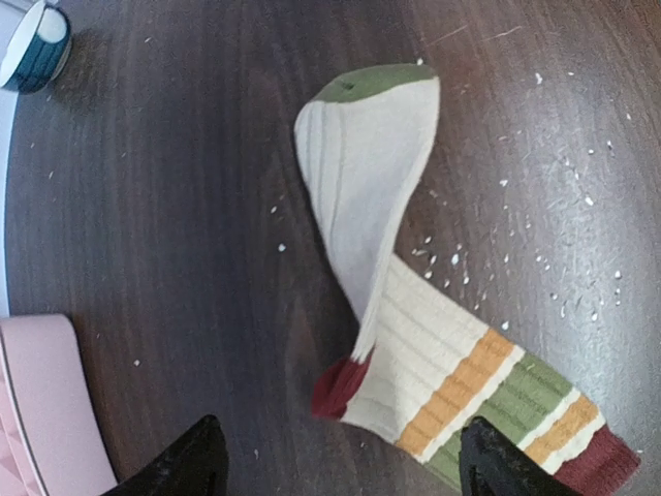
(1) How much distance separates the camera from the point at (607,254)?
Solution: 13.8 centimetres
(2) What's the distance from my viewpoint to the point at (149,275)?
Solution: 21.8 centimetres
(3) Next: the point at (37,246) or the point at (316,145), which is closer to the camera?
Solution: The point at (316,145)
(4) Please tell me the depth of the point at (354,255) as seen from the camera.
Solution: 14.5 centimetres
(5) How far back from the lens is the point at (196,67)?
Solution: 21.0 centimetres
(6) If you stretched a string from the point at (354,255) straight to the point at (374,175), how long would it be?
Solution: 3.4 centimetres
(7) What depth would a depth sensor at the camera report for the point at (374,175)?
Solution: 13.6 centimetres
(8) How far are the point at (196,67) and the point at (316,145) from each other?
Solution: 13.5 centimetres
